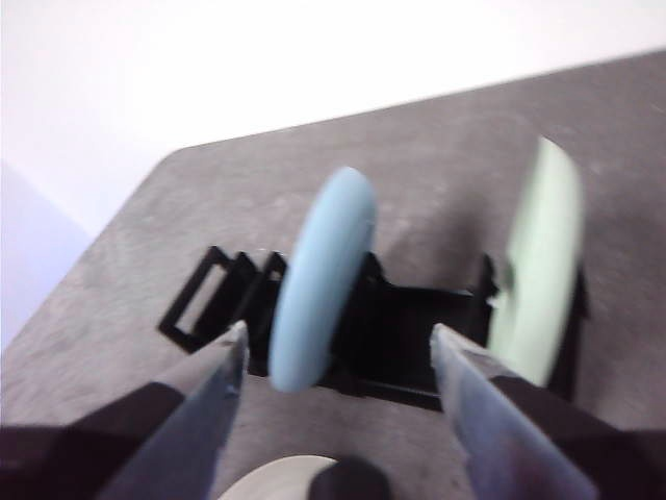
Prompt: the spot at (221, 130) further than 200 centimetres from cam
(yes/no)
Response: no

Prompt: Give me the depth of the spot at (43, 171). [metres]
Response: 1.275 metres

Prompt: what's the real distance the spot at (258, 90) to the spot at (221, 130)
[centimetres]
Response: 15.2 centimetres

